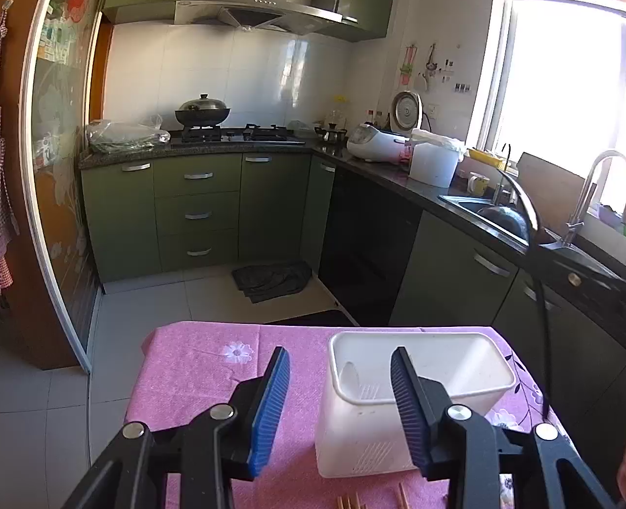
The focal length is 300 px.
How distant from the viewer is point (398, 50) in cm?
160.7

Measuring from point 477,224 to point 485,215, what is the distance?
0.208 m

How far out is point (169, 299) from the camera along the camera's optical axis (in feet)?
5.045

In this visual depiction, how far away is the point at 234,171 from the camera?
59.89 inches

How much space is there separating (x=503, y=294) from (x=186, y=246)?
1.547 metres

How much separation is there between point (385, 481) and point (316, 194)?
5.061ft

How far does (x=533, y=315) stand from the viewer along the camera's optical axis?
0.619 meters

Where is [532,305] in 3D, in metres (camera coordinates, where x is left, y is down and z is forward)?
(-0.569, 0.120, 0.622)

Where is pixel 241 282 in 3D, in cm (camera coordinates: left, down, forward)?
(43.2, 16.0, 177.1)

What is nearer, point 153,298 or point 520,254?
point 520,254

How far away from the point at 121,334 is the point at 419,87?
2.130 metres

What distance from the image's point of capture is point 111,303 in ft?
4.671

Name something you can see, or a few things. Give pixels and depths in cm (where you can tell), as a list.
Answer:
- pink flowered tablecloth (195, 382): 32.6 cm
- clear spoon (349, 375)
- white utensil holder (459, 378): 23.3 cm

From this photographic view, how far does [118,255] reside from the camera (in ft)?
4.671

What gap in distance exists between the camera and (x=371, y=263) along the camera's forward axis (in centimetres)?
129.1

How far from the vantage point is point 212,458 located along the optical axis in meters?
0.057

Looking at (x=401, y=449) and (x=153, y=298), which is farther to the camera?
(x=153, y=298)

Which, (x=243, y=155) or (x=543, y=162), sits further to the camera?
(x=243, y=155)
